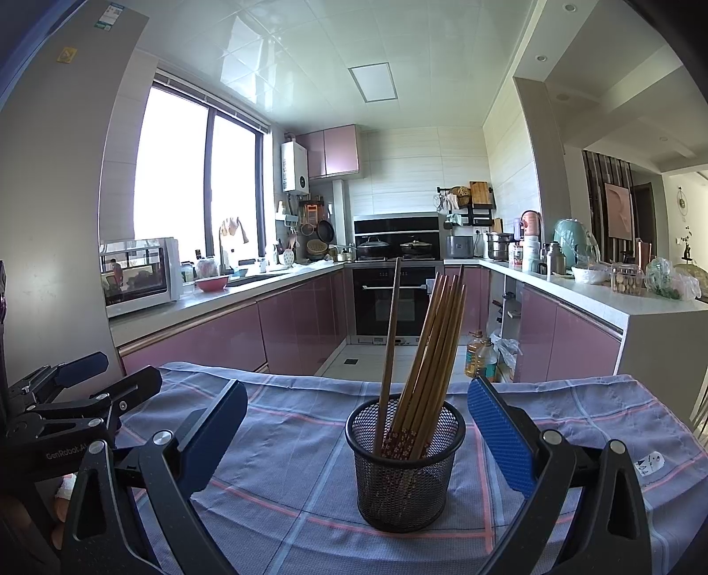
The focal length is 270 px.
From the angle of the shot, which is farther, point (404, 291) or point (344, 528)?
point (404, 291)

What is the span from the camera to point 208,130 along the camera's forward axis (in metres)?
1.518

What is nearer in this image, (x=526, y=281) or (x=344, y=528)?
(x=344, y=528)

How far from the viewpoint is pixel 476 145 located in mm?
2431

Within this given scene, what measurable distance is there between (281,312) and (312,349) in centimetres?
51.6

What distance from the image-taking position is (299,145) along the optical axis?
244.0 centimetres

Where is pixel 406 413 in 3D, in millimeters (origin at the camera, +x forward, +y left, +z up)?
(193, -39, -83)

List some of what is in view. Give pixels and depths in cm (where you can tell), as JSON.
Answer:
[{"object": "checked cloth", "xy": [310, 442], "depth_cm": 29.8}, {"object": "black mesh holder", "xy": [405, 465]}]

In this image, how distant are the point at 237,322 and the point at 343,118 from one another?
2366mm

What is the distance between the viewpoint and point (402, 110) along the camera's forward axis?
213.5 cm

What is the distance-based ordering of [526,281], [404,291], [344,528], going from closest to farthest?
[344,528] → [526,281] → [404,291]

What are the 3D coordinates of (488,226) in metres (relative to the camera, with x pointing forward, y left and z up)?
(2.562, -1.412, 0.843)

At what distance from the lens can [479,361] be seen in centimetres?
167.2

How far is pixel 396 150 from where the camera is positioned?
8.745 feet

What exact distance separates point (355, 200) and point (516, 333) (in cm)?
220.4

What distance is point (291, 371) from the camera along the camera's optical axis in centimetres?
152.5

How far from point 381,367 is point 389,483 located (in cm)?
200.4

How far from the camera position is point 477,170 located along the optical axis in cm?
250.1
